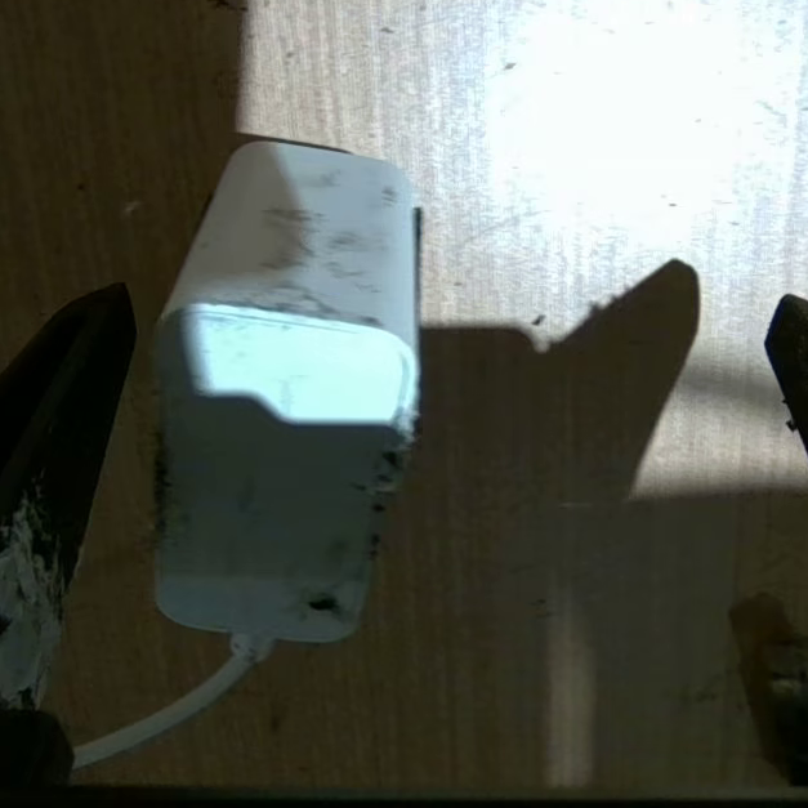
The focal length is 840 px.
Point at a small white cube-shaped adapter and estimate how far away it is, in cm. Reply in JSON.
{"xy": [315, 464], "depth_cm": 10.0}
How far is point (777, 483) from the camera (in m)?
0.164
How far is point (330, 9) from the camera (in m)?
0.140
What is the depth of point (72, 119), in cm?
14.6
